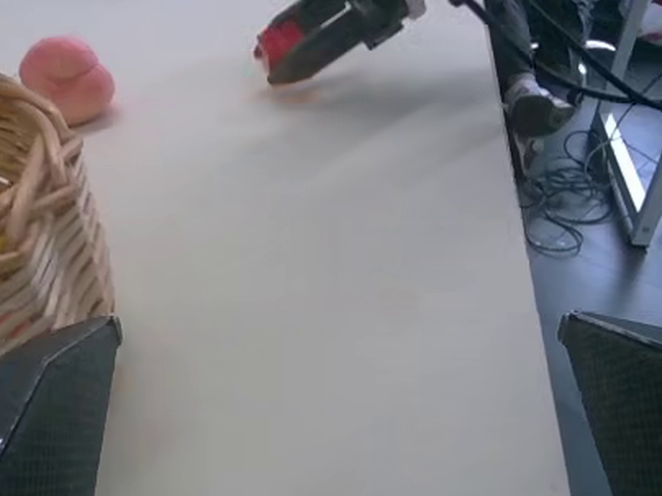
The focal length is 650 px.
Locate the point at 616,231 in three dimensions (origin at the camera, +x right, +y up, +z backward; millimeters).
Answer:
(635, 34, -1514)

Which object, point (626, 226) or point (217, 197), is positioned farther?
point (626, 226)

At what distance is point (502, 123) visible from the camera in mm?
439

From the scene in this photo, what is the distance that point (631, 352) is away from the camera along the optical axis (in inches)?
3.41

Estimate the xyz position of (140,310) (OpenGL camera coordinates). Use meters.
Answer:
(-0.082, -0.027, -0.271)

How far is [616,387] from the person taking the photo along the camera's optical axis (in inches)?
3.53

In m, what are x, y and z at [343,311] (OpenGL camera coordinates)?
(0.005, -0.028, -0.277)

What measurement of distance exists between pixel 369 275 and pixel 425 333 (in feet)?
0.15

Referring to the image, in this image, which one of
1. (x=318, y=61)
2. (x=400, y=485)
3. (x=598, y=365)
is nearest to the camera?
(x=598, y=365)

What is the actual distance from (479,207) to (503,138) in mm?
88

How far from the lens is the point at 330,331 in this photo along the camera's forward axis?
26.6 cm

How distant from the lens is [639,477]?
3.24 inches

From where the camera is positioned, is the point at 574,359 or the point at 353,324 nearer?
the point at 574,359

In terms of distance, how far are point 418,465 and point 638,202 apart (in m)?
1.43

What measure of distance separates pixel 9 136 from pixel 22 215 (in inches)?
4.61

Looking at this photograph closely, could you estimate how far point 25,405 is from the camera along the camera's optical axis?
0.06 meters

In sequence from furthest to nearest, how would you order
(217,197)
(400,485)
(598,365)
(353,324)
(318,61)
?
1. (318,61)
2. (217,197)
3. (353,324)
4. (400,485)
5. (598,365)

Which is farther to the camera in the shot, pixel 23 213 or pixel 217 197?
pixel 217 197

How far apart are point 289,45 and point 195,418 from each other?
306 mm

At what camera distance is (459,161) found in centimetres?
39.6

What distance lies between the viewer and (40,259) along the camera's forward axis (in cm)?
16.6

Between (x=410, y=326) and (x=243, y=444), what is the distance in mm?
90

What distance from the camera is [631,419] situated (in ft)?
0.28
